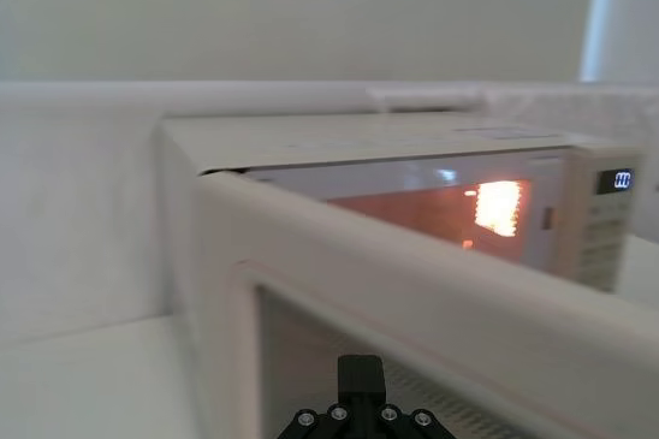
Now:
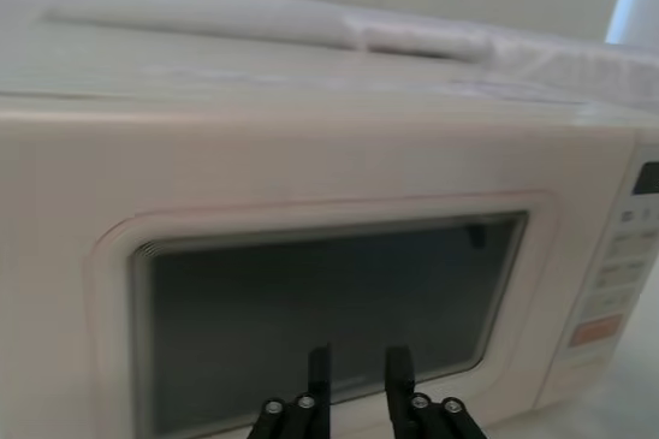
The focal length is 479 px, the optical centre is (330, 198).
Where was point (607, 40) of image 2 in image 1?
[582, 78]
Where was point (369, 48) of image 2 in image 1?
[390, 110]
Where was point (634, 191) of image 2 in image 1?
[596, 192]
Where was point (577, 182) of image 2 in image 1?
[552, 189]
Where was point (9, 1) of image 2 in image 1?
[139, 110]
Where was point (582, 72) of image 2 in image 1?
[561, 108]
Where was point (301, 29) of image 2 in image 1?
[337, 103]
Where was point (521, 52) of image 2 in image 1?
[508, 98]
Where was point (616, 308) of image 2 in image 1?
[602, 282]
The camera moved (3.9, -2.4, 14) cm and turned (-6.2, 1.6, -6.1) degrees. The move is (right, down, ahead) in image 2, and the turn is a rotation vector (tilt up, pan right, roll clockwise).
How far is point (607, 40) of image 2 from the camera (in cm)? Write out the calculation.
Match in image 1: (582, 78)
Lens distortion: small
With the camera's turn undone = (582, 78) rotated by (6.2, -1.6, 6.1) degrees = (587, 51)
Shift in x = 587 − 607 = -20 px
Pixels from centre = 587 − 330 = 257 px
Depth = (focal length × move right − pixels from centre × move ahead) ÷ shift = (479 × 3.9 − 257 × 14) ÷ (-20) = (1868.1 − 3598) ÷ (-20) = -1729.9 ÷ (-20) = 86.5 cm
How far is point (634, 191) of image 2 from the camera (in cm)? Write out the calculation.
Match in image 1: (596, 192)
Lens distortion: small
With the camera's turn undone = (596, 192) rotated by (6.2, -1.6, 6.1) degrees = (582, 168)
Shift in x = 582 − 634 = -52 px
Pixels from centre = 582 − 330 = 252 px
Depth = (focal length × move right − pixels from centre × move ahead) ÷ shift = (479 × 3.9 − 252 × 14) ÷ (-52) = (1868.1 − 3528) ÷ (-52) = -1659.9 ÷ (-52) = 31.9 cm
